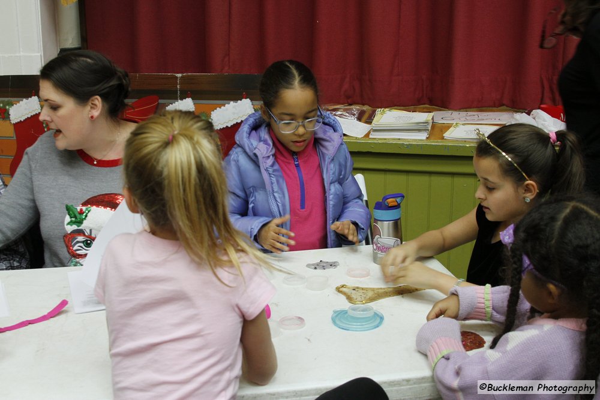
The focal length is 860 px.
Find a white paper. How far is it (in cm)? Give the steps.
Pixel: (105, 236)
Edge pixels: (81, 279), (130, 211)
Size in pixels = √((130 − 81)² + (279 − 211)²) = 84 px
Actual size ≈ 20.7 cm
Depth = focal length × actual size ÷ size in pixels = 860 × 20.7 ÷ 84 = 211.9 cm
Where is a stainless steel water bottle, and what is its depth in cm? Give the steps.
Pixel: (387, 225)
Edge pixels: (379, 263), (393, 194)
Size in pixels = √((393 − 379)² + (263 − 194)²) = 70 px
Actual size ≈ 19.8 cm
Depth = focal length × actual size ÷ size in pixels = 860 × 19.8 ÷ 70 = 243.3 cm
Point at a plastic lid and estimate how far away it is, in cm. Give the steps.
Pixel: (357, 318)
Edge pixels: (331, 318), (383, 318)
Size in pixels = 383 − 331 = 52 px
Actual size ≈ 12.2 cm
Depth = focal length × actual size ÷ size in pixels = 860 × 12.2 ÷ 52 = 201.8 cm
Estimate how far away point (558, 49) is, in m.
3.547
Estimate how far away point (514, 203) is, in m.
2.385
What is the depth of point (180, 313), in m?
1.766
